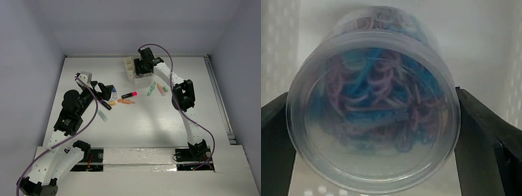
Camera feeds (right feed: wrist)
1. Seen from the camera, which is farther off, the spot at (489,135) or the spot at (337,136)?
The spot at (337,136).
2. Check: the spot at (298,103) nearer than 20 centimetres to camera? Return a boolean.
True
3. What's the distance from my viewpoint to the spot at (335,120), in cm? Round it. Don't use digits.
Twelve centimetres.
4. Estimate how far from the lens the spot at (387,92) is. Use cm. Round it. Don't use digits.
Twelve centimetres.
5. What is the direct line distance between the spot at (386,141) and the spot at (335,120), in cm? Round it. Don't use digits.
Two centimetres.
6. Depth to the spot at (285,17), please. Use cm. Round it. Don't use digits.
Nineteen centimetres.
